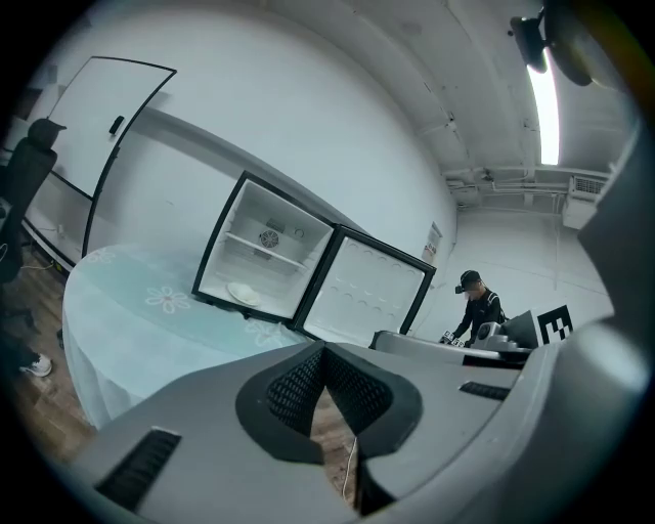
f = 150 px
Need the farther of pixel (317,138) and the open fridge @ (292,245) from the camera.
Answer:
pixel (317,138)
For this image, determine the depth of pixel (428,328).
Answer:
approximately 2.011 m
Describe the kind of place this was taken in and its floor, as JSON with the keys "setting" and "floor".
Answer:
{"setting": "indoor room with white walls", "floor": "brown wood-look flooring"}
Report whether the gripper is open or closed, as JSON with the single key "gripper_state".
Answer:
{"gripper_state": "open"}
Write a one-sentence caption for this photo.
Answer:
A fisheye view past a gripper shows an open white mini fridge on a cloth-covered table, with a person in a black cap in the background.
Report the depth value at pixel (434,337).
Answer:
approximately 1.878 m
